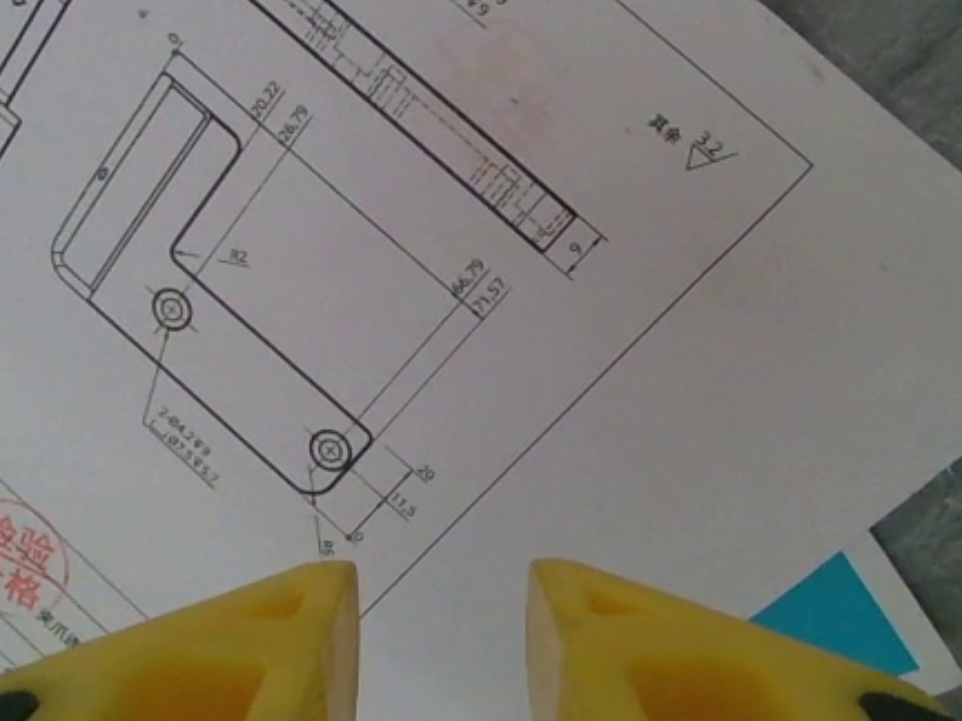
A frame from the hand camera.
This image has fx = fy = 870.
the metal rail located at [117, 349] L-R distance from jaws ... Metal rail not visible
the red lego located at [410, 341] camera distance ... No red lego in view
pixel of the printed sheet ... [393, 192]
